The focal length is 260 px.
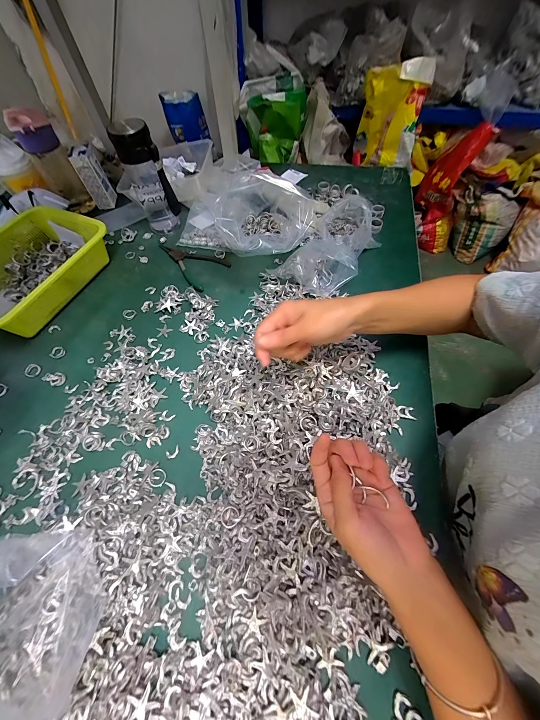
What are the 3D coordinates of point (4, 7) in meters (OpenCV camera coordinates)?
(-1.323, -1.757, 1.308)

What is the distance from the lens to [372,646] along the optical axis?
25.3cm

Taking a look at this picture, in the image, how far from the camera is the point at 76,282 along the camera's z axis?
482 millimetres

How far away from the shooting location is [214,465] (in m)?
0.337

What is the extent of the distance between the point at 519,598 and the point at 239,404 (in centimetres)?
28.8

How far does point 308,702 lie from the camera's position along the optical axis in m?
0.234

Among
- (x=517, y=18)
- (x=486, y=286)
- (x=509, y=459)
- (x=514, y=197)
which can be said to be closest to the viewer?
(x=509, y=459)

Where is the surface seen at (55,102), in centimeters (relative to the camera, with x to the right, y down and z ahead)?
(-138.9, -166.6, 169.5)

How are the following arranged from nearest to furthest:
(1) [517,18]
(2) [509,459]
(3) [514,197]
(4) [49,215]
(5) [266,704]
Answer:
(2) [509,459], (5) [266,704], (4) [49,215], (1) [517,18], (3) [514,197]

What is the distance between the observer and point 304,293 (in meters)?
0.474

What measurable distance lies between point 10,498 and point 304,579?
1.216 ft

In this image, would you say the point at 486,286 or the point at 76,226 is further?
the point at 76,226

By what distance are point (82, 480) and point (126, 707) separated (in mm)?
218

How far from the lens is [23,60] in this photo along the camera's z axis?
150.3 cm

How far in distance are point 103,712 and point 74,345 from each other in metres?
0.437

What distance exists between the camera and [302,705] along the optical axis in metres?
0.231

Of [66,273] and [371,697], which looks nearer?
[371,697]

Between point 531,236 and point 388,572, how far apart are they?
1.782 m

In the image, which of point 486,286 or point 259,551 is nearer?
point 259,551

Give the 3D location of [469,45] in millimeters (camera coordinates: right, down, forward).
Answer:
(800, -1257, 1050)

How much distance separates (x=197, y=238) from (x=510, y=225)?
5.524 feet

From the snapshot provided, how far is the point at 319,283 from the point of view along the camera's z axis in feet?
1.539

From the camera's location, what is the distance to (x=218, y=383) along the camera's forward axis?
36.7 cm
